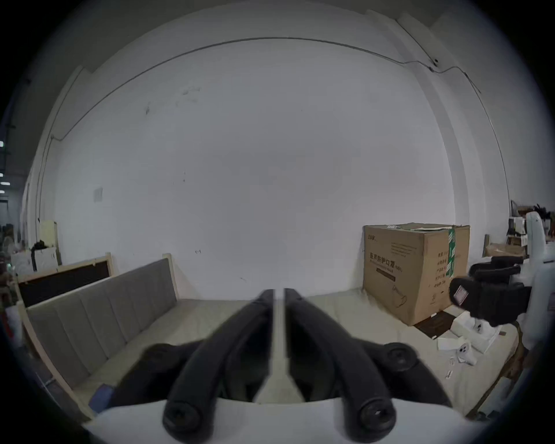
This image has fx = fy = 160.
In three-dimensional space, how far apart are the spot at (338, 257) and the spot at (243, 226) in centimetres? 73.5 cm
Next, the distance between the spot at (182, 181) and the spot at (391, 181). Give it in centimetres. 169.9 cm
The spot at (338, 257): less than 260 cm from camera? yes
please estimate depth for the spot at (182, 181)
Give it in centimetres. 111.1 cm
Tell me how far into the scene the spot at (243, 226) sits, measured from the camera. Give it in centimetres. 113.4 cm
